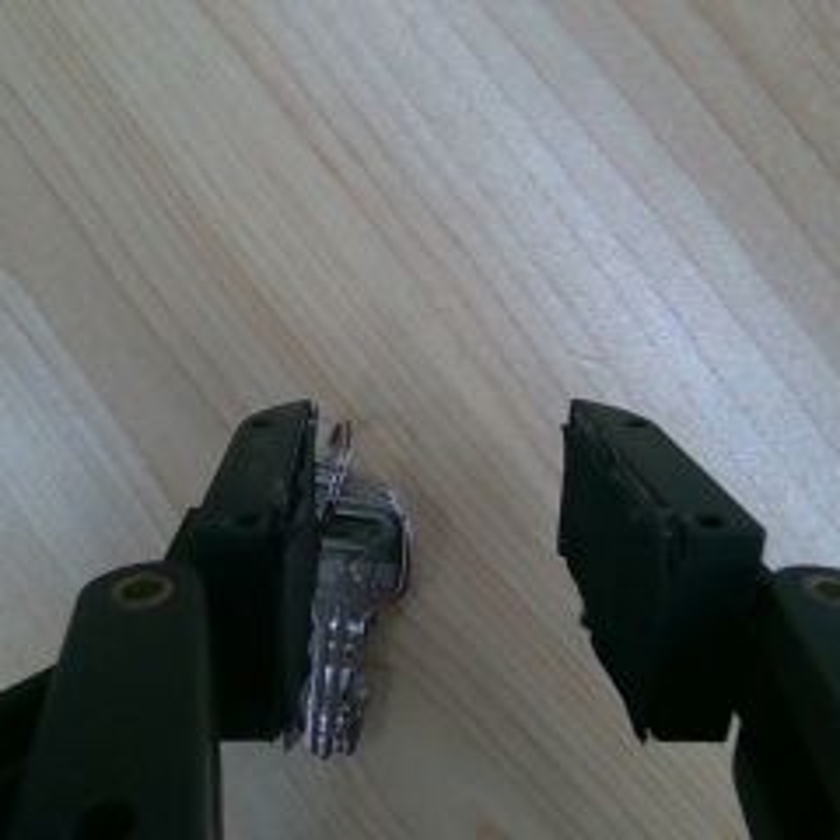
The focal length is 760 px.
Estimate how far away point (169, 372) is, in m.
0.16
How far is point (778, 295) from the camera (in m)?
0.14
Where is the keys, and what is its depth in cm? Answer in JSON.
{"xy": [351, 607], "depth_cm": 14.5}
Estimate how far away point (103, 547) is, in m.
0.16
